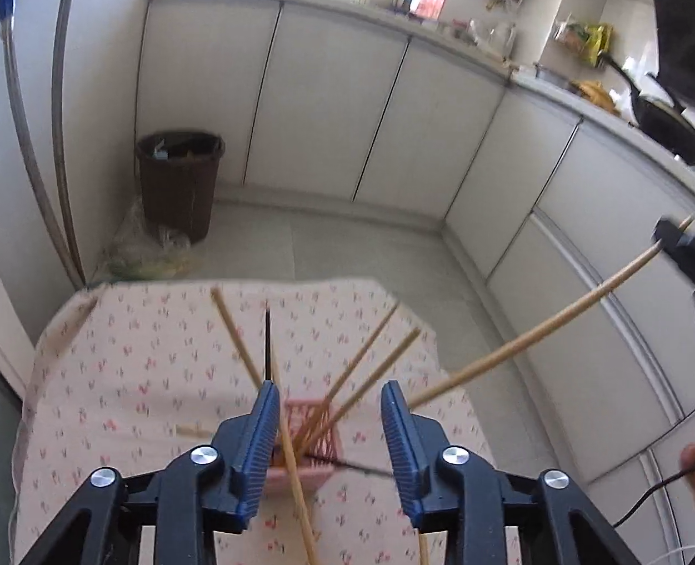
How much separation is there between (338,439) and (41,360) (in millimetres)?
417

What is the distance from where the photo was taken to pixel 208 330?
0.439 metres

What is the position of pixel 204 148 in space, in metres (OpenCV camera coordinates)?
(-0.426, -0.414, 0.922)

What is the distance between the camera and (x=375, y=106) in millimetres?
1014

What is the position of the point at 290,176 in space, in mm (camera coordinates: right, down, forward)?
(-195, -370, 1141)

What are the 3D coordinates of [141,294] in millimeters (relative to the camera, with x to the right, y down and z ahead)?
(-310, 13, 453)

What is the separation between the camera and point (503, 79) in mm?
979

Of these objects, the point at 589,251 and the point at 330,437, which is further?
the point at 589,251

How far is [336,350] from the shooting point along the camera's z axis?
47.9cm

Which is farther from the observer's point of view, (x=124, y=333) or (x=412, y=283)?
(x=412, y=283)

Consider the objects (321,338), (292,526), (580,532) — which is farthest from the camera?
(321,338)

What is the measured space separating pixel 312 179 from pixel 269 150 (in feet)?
0.619

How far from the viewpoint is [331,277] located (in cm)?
103.4

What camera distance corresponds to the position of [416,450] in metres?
0.077

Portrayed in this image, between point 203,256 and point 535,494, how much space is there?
100.2 cm

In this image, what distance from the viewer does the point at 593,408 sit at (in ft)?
2.111

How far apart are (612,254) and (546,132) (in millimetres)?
436

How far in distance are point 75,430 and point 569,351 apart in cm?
102.0

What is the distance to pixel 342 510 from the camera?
1.037 ft

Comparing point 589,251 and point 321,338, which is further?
point 589,251

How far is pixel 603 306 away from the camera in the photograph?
66.3cm

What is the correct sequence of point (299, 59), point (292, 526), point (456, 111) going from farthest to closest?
point (456, 111) → point (299, 59) → point (292, 526)

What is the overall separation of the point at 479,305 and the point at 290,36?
3.547 feet
